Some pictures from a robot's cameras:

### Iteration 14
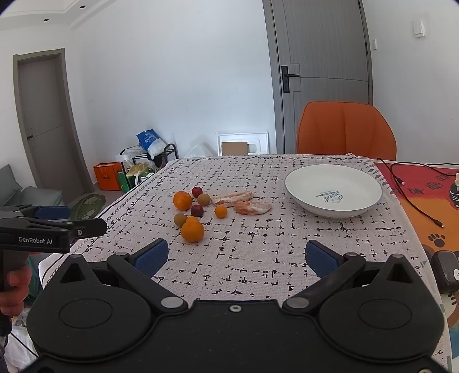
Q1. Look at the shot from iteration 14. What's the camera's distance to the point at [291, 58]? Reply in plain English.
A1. It's 4.9 ft away.


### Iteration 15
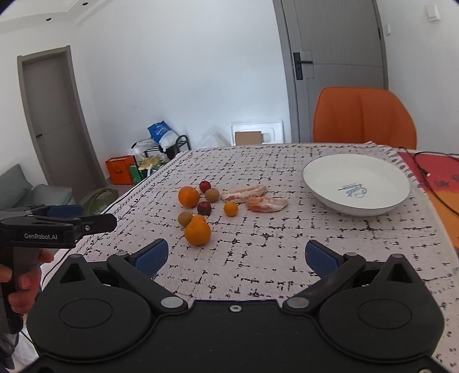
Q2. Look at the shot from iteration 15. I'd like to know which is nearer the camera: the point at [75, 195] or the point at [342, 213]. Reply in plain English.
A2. It looks like the point at [342, 213] is nearer.

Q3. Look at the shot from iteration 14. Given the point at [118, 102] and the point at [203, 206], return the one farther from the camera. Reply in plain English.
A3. The point at [118, 102] is more distant.

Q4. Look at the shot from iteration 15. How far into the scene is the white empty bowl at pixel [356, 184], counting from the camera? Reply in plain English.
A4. About 1.2 ft from the camera.

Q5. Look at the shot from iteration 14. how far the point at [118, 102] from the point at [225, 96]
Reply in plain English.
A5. Just about 4.2 ft.

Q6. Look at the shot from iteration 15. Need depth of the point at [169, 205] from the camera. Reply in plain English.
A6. 1.4 ft or so.

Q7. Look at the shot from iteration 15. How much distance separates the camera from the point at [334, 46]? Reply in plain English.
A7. Approximately 4.2 ft.

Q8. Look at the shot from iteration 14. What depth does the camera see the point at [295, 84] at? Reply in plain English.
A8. 5.2 ft.

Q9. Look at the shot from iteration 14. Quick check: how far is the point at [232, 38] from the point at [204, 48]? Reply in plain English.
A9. I'd say 0.9 ft.

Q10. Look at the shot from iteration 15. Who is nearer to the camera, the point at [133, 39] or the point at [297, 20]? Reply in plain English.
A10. The closer one is the point at [297, 20].

